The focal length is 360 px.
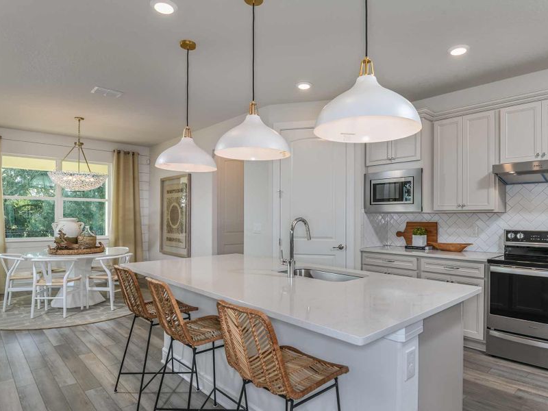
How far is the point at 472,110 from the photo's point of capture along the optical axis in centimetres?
349

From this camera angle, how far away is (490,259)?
3134mm

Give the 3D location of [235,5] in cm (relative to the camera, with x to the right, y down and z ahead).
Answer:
(-25, -128, 232)

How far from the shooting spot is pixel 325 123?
1602 millimetres

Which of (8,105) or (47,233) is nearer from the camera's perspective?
(8,105)

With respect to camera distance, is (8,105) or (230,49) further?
(8,105)

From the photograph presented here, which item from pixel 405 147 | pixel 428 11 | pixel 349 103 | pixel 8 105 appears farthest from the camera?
pixel 8 105

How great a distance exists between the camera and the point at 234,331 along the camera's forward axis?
1.54 meters

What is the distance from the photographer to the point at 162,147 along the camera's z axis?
6.74m

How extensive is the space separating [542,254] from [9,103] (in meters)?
6.02

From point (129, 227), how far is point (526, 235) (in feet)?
20.0

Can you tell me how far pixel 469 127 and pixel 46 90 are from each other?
447cm

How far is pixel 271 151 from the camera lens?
2603 mm

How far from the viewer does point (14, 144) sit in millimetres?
5844

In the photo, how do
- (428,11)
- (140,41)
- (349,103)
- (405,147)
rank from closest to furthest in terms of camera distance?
(349,103)
(428,11)
(140,41)
(405,147)

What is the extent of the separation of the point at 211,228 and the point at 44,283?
2204 millimetres

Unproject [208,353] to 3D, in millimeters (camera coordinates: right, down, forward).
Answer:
(-467, 1057, 2596)

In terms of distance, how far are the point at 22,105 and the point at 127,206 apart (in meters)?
2.57

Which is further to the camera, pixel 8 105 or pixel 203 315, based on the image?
pixel 8 105

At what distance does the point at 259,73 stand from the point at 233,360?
2.67 m

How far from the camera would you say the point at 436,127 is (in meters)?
3.77

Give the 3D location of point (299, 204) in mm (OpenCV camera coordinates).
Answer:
(307, -11, 4267)

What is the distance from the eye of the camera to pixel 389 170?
3993mm
